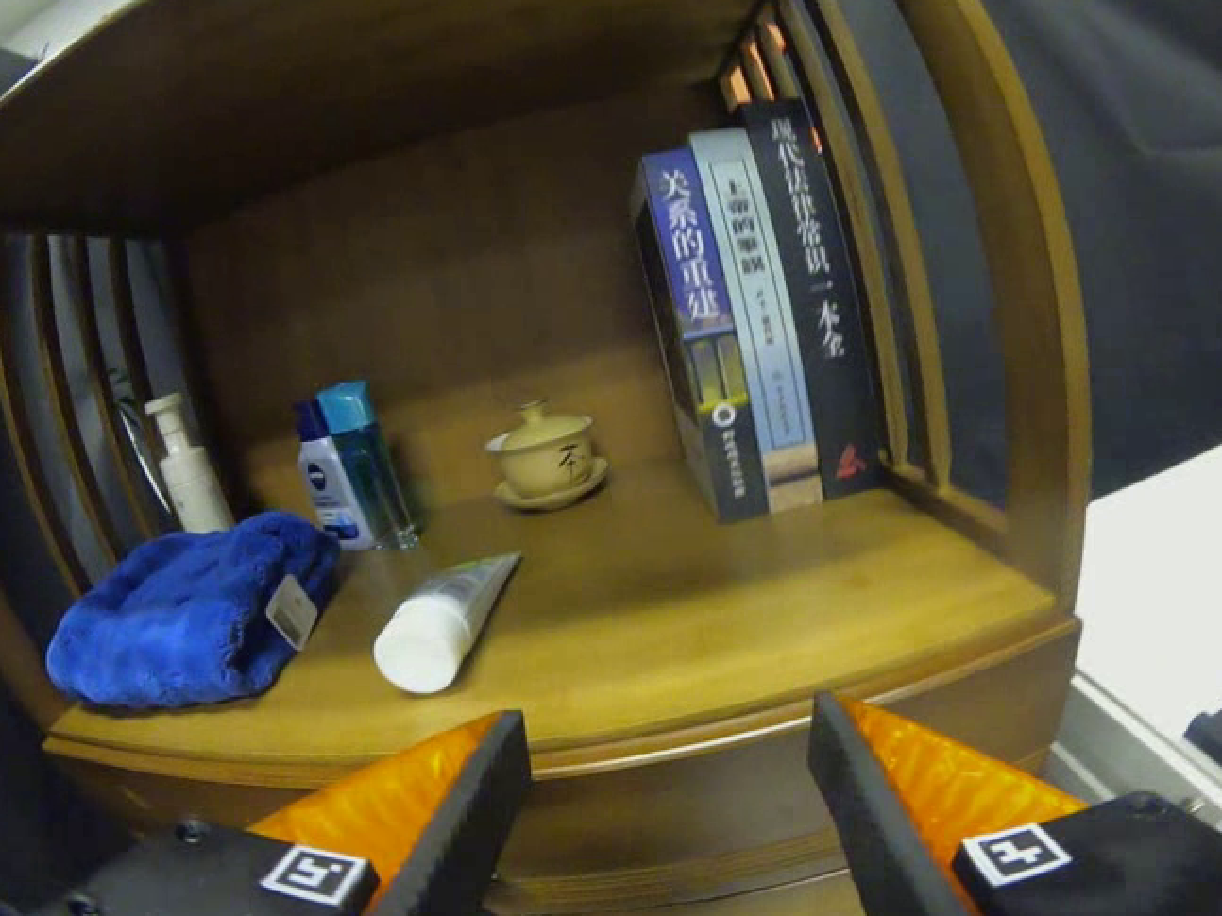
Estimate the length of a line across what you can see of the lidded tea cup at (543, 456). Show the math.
Real size ≈ 7.9 cm
Edge pixels: (496, 464), (595, 448)
Size in pixels = √((595 − 496)² + (464 − 448)²) = 100 px
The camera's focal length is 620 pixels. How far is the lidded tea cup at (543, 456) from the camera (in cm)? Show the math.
Distance from the camera = focal length × real size / size in pixels = 620 × 7.9 / 100 = 49.0 cm
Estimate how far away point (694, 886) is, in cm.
21.4
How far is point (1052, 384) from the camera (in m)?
0.184
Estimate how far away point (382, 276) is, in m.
0.507
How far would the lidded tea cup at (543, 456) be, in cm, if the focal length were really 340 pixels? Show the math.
Distance from the camera = focal length × real size / size in pixels = 340 × 7.9 / 100 = 26.9 cm
